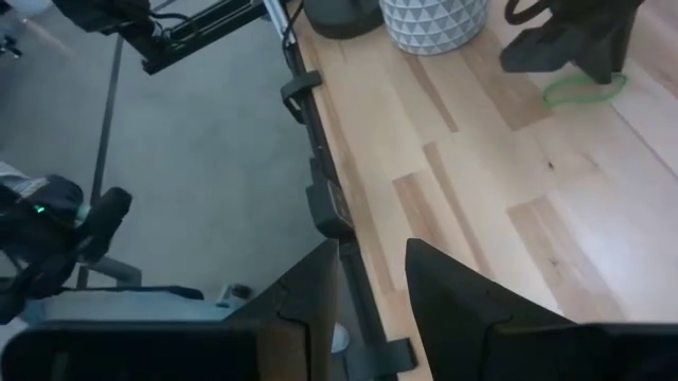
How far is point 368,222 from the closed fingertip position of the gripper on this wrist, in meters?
0.253

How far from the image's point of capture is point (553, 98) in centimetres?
35.0

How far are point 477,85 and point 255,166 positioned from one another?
1.398m

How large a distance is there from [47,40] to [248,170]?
3.318m

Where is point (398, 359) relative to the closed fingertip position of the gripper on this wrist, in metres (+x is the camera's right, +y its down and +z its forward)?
(0.038, 0.122, 0.180)

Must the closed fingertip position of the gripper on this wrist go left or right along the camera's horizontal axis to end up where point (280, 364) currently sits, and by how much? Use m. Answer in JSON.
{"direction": "left", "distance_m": 0.018}

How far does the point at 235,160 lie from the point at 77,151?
1374mm

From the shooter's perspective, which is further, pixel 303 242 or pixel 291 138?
pixel 291 138

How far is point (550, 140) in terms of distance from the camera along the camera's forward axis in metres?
0.334

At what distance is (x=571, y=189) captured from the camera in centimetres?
30.8

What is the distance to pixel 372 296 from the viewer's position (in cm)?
32.7

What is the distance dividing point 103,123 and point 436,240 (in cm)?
270.7

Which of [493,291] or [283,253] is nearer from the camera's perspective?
[493,291]

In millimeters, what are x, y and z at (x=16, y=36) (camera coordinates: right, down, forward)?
(-3518, -1691, 3710)

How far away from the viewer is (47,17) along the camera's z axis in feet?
12.090

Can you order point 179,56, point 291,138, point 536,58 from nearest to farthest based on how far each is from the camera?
1. point 536,58
2. point 179,56
3. point 291,138

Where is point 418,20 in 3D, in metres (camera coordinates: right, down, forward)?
(0.088, -0.194, 0.387)

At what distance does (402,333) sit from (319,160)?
0.702ft

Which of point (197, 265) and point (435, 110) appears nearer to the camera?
point (435, 110)

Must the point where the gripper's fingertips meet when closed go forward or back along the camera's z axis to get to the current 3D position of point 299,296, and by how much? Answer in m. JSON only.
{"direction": "back", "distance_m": 0.042}

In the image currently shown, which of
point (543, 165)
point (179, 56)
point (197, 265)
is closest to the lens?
point (543, 165)

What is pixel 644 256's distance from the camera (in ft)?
0.882

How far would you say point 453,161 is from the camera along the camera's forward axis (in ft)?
1.177

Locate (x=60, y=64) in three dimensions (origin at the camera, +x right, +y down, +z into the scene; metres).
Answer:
(-2.479, -1.137, 3.017)

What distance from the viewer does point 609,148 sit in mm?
312

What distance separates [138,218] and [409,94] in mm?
1819

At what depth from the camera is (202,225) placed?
1.618 m
